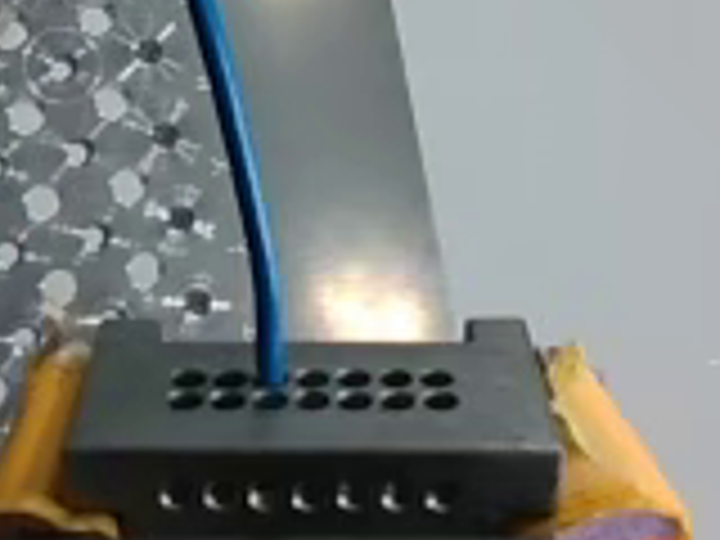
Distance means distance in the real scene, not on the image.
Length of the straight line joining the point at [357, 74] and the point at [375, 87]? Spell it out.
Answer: six millimetres
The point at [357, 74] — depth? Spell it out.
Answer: three hundred twenty-five millimetres
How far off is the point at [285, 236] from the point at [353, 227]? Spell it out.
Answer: seventeen millimetres
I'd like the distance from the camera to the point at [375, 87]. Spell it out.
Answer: three hundred twenty-six millimetres
